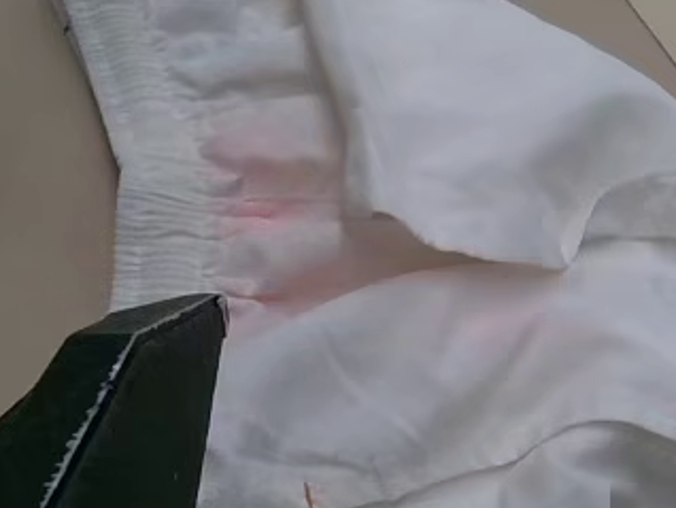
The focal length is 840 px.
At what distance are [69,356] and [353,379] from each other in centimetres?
18.4

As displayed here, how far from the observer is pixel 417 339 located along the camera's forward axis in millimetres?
267

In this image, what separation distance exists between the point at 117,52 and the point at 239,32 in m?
0.04

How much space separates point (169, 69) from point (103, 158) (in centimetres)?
4.4

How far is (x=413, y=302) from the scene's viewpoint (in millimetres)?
274

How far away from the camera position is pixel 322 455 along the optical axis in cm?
23.7

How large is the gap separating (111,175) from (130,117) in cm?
2.3

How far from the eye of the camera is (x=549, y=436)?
257mm

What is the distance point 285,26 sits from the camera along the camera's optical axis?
1.058 ft

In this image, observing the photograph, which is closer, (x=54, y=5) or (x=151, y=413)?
(x=151, y=413)

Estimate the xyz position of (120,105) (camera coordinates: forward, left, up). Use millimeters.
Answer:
(299, 74, 51)

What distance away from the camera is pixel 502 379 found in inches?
10.43

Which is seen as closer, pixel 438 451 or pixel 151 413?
pixel 151 413

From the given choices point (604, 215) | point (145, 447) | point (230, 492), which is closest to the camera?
point (145, 447)

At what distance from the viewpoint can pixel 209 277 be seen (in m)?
0.27

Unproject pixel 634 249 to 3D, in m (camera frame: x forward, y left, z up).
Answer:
(0.315, -0.115, 0.002)

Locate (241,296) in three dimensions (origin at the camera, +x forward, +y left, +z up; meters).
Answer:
(0.267, 0.029, -0.013)

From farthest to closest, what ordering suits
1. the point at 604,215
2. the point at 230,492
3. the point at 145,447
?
the point at 604,215 > the point at 230,492 > the point at 145,447

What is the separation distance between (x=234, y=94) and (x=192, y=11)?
0.04 meters

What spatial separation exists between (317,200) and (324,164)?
0.046 ft

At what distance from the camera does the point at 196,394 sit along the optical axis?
8.9 cm

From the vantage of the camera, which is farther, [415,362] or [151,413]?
[415,362]

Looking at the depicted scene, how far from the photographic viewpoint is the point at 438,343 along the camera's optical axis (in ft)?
0.88
